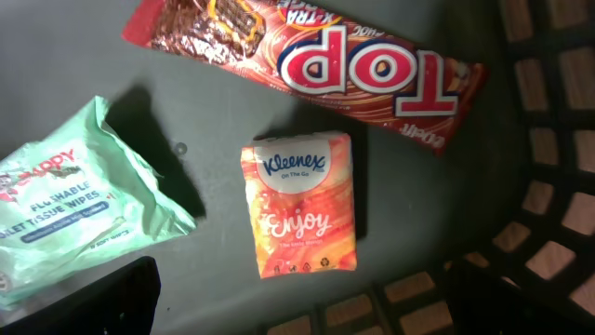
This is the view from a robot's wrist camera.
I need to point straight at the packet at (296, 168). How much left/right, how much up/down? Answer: left: 0.001 metres; up: 0.009 metres
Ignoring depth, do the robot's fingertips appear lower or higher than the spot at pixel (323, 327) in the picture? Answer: higher
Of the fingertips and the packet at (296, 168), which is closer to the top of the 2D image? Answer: the packet at (296, 168)
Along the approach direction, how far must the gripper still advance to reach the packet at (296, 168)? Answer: 0.058 metres
